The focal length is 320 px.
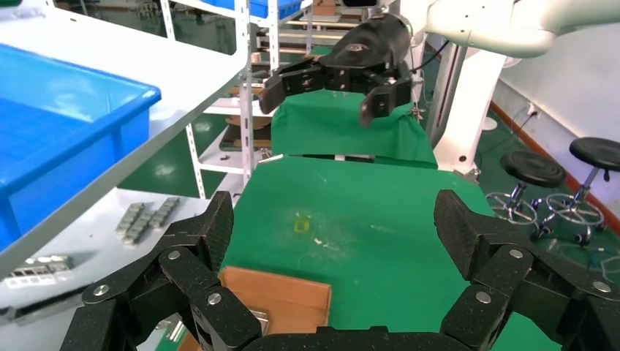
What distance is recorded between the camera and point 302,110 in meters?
1.324

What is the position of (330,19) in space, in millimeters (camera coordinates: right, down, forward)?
(174, -1444, 2855)

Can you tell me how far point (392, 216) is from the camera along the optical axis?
0.714 m

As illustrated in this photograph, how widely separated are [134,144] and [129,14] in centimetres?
561.4

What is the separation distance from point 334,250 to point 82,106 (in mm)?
466

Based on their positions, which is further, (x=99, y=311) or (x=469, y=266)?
(x=469, y=266)

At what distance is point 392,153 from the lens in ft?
4.459

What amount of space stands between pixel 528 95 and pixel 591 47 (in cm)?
64.7

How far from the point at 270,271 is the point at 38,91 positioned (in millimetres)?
425

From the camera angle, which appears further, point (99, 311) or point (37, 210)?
point (37, 210)

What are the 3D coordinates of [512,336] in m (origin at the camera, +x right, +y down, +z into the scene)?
(0.315, 0.245, 0.491)

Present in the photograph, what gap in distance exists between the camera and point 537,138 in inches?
106.64

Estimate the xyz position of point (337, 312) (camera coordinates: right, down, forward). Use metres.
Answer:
(0.043, 0.216, 0.515)

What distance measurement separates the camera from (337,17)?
2.931 m

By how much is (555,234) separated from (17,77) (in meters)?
2.443

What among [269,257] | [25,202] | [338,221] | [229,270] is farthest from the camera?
[338,221]

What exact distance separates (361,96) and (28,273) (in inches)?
48.50

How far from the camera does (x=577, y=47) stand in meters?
2.351

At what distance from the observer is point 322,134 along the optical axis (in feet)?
4.509

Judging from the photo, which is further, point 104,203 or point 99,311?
point 104,203

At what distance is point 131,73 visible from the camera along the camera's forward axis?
57.5 cm

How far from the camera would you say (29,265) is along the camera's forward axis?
69.1 cm

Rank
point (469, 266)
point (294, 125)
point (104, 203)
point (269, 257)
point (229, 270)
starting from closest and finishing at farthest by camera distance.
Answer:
point (469, 266)
point (229, 270)
point (269, 257)
point (104, 203)
point (294, 125)
